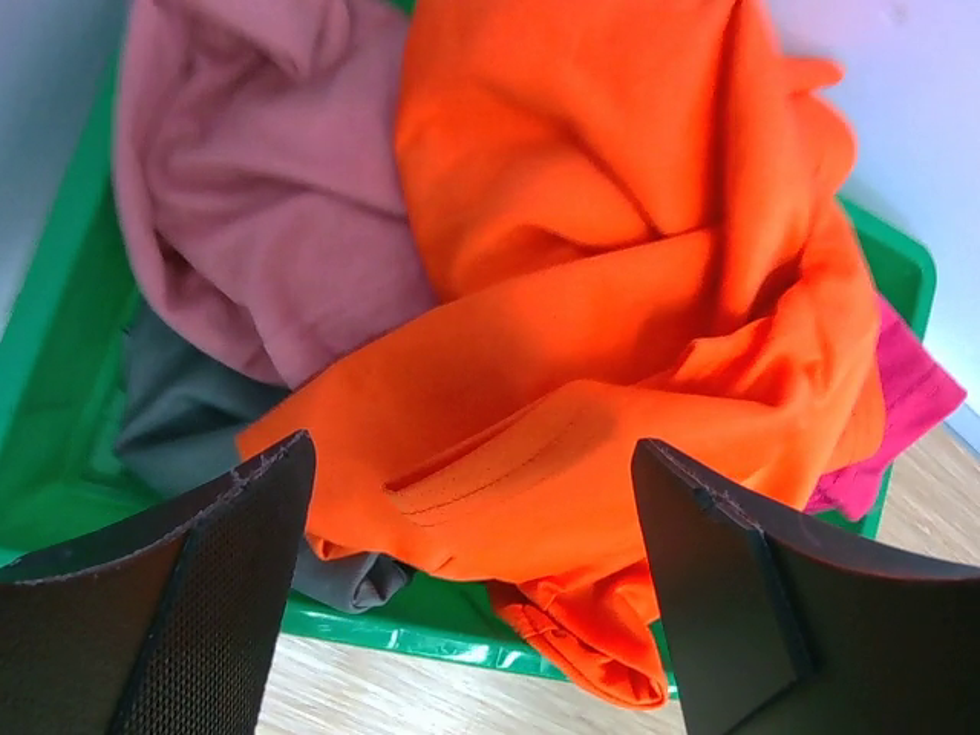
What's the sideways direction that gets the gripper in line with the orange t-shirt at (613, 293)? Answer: right
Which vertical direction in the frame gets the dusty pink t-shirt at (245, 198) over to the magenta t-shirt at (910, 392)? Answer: down
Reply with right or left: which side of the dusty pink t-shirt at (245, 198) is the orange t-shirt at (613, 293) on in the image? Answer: right
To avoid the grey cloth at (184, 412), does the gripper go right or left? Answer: right
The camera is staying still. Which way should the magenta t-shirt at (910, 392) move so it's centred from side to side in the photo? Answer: left
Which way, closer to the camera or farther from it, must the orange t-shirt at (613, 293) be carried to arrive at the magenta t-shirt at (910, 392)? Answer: farther
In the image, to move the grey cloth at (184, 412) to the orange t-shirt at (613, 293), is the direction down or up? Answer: up
